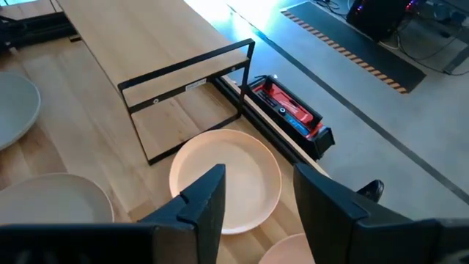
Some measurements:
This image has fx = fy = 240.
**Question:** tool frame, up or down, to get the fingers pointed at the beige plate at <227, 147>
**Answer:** down

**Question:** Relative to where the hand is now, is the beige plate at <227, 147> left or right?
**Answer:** left

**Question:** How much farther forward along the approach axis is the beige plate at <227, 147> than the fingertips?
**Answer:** 12.5 inches

